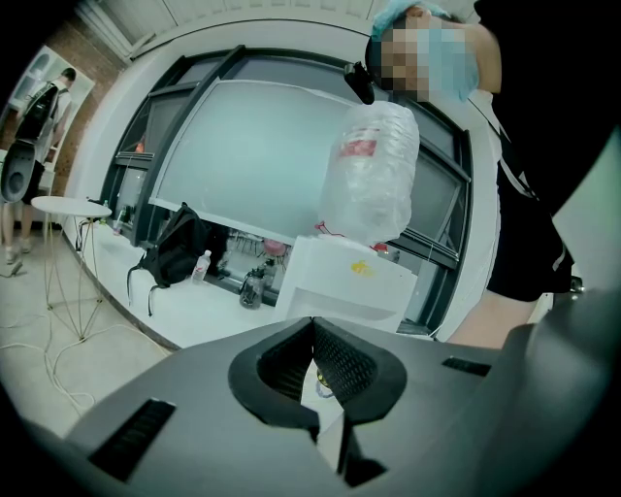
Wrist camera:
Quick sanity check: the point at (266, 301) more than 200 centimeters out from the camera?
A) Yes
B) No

B

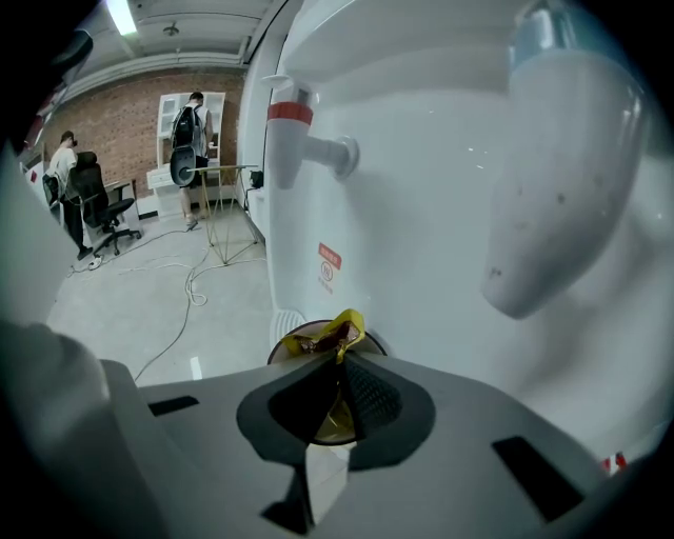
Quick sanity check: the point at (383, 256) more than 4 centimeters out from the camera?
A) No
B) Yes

B

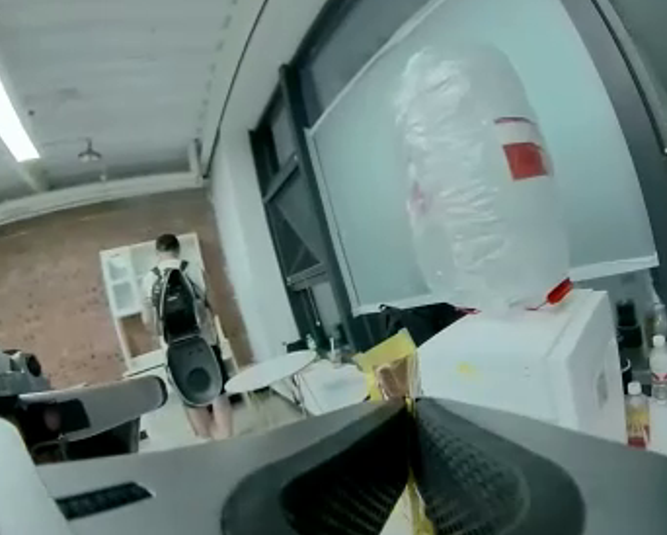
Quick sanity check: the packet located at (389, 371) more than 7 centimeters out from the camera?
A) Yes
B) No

A

